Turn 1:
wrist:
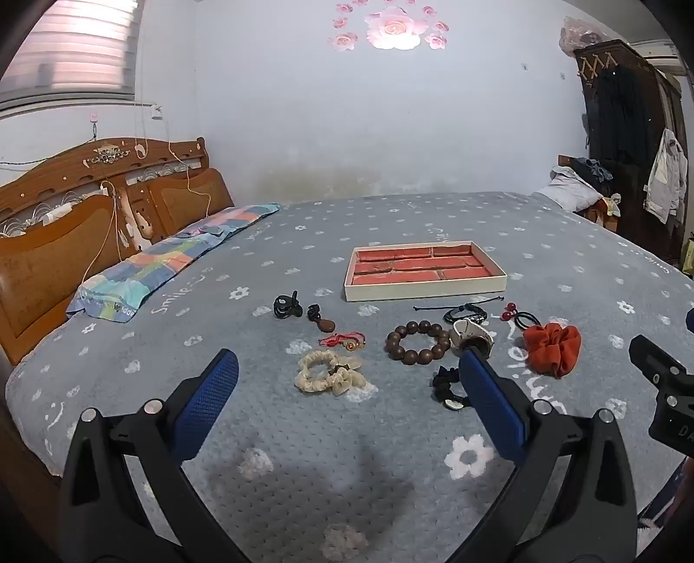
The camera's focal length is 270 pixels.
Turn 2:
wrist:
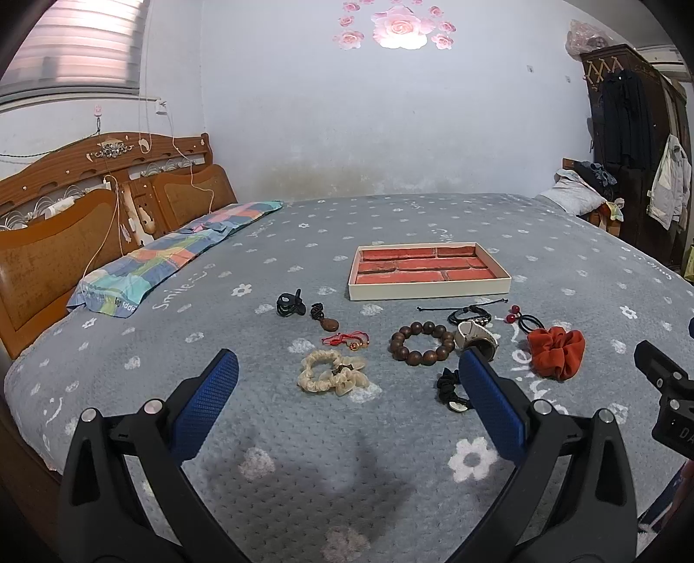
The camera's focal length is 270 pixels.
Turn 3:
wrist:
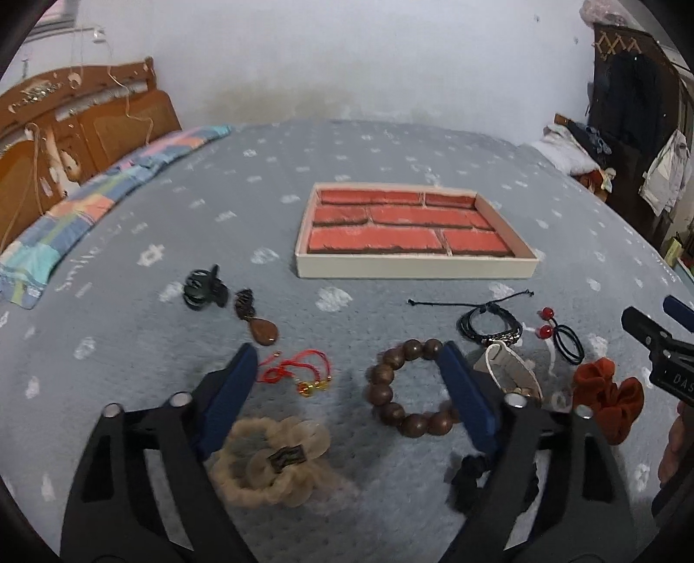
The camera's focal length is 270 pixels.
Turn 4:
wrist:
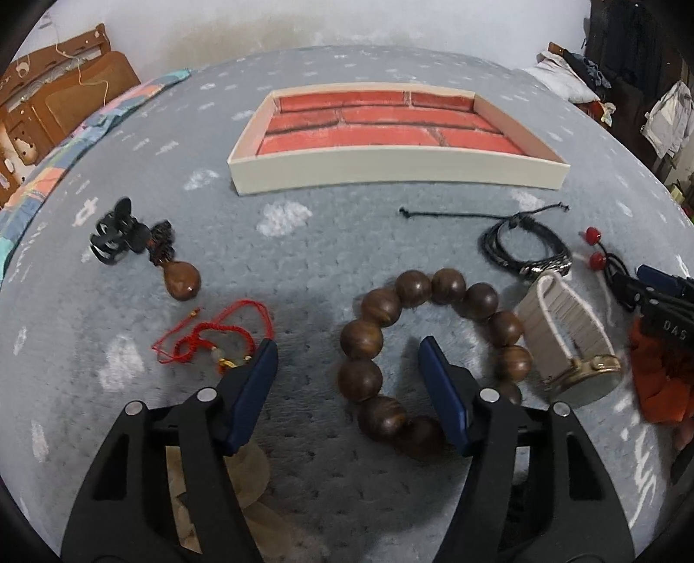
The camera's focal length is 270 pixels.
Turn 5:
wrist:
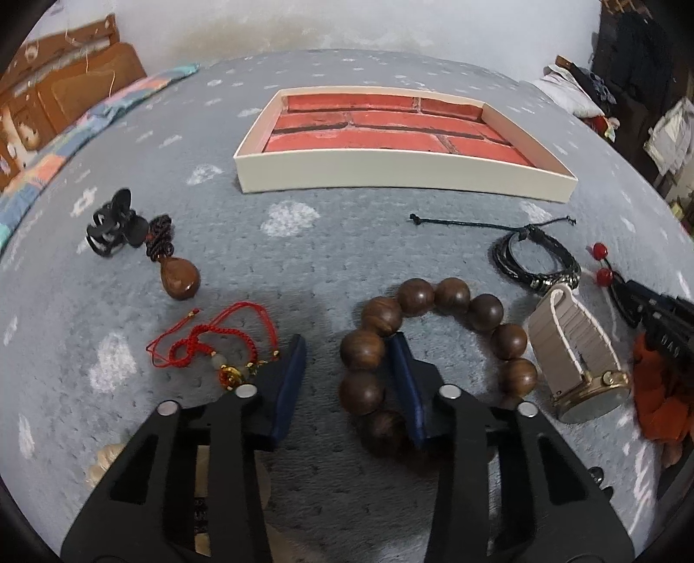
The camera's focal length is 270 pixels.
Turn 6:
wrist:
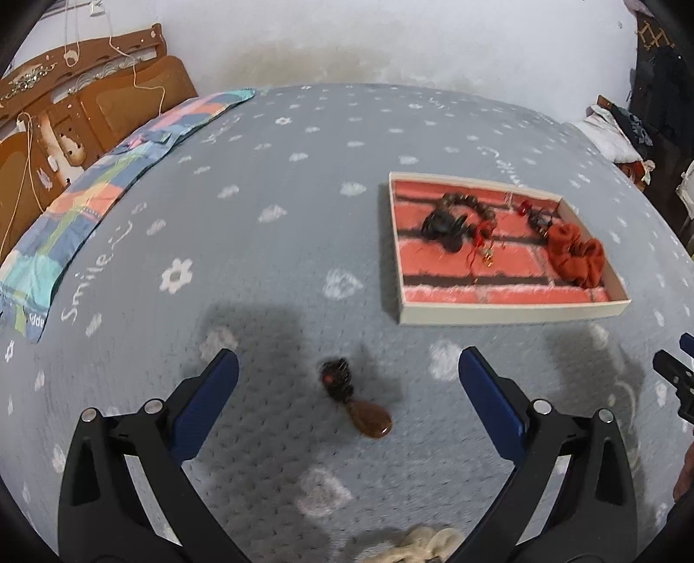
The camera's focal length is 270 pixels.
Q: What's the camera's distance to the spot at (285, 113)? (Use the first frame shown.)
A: approximately 156.1 centimeters
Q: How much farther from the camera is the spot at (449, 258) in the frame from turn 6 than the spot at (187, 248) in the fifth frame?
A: 13.7 centimeters
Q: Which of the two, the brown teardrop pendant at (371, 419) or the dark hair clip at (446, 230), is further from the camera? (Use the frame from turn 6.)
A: the dark hair clip
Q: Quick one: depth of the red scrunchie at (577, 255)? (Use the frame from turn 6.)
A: approximately 26.1 centimeters
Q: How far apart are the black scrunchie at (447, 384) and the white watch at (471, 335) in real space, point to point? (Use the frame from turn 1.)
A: approximately 8.3 centimeters
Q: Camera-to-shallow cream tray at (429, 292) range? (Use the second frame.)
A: approximately 49.6 centimeters
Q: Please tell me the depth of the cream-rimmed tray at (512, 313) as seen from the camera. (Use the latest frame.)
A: approximately 21.8 centimeters
